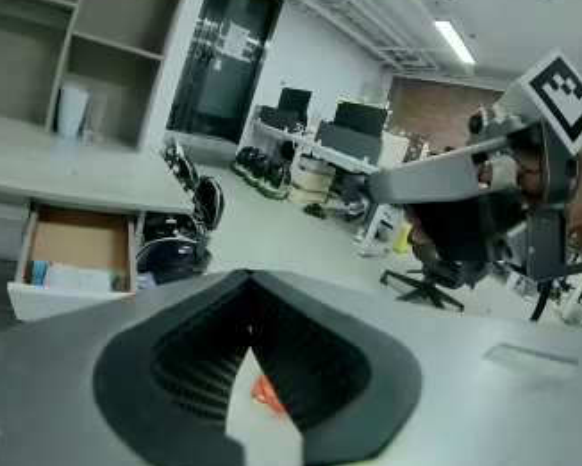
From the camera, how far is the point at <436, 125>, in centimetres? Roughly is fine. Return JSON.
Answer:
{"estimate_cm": 486}
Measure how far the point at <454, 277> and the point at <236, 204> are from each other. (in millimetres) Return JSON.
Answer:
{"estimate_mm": 1886}
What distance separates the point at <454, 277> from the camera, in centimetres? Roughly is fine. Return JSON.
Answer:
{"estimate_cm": 162}
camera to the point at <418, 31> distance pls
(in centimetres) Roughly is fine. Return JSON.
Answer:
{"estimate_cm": 332}
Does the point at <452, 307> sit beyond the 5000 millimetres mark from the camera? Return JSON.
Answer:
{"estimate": false}
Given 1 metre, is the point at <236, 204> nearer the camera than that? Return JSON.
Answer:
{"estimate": false}
